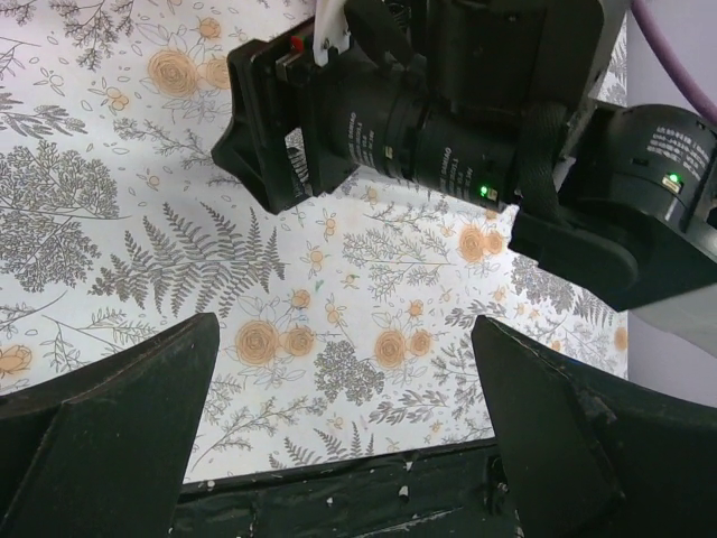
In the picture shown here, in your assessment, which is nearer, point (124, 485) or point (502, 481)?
point (124, 485)

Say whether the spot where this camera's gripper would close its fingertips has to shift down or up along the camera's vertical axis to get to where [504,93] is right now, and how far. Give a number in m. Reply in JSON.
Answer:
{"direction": "up", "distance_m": 0.090}

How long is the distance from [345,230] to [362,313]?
0.086 m

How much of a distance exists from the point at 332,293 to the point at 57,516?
1.187 feet

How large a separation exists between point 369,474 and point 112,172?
36.5cm

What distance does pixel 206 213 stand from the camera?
37.2 cm

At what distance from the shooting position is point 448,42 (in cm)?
16.8

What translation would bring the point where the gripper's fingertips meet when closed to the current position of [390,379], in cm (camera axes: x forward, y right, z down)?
(31.4, 4.4, 9.4)

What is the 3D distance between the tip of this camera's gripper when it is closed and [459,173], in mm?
109

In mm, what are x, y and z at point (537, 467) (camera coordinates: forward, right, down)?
(101, 44, 45)

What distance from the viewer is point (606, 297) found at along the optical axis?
20.6 centimetres

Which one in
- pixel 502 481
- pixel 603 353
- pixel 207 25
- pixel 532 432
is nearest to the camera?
pixel 532 432

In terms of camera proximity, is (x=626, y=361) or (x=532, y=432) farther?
(x=626, y=361)

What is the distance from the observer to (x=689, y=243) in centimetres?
16.4

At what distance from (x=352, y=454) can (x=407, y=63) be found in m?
0.355

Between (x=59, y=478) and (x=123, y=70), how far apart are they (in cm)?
35.9

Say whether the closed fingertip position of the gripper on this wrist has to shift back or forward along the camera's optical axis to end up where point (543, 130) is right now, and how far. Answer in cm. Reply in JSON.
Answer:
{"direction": "forward", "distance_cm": 2.3}

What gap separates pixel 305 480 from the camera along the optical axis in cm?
41.0

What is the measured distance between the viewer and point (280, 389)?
399 millimetres

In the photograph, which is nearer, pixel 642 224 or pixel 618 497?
pixel 618 497

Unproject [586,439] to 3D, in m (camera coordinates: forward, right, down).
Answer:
(0.080, 0.044, 0.031)

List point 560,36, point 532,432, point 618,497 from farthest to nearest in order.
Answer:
1. point 560,36
2. point 532,432
3. point 618,497

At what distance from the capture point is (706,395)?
2.200ft

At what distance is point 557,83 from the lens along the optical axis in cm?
16.4

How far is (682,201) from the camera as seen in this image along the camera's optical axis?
17.1 centimetres

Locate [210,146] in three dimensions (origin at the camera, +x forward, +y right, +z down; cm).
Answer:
(37.5, -12.0, -10.9)
